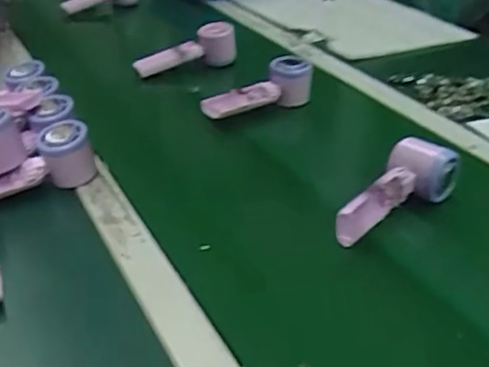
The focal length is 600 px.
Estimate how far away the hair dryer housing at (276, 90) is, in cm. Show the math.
Opposite edges: (199, 102), (312, 84)
True size ≈ 15.6 cm
Apparent size = √((312 − 199)² + (102 − 84)²) = 114 px
Depth = focal length × true size ÷ apparent size = 600 × 15.6 ÷ 114 = 82.1 cm
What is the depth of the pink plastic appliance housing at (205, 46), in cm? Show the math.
Opposite edges: (133, 62), (236, 47)
True size ≈ 17.4 cm
Apparent size = √((236 − 133)² + (62 − 47)²) = 104 px
Depth = focal length × true size ÷ apparent size = 600 × 17.4 ÷ 104 = 100.4 cm
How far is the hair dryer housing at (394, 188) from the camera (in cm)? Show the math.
Opposite edges: (436, 144), (348, 247)
True size ≈ 13.5 cm
Apparent size = √((436 − 348)² + (247 − 144)²) = 135 px
Depth = focal length × true size ÷ apparent size = 600 × 13.5 ÷ 135 = 60.0 cm
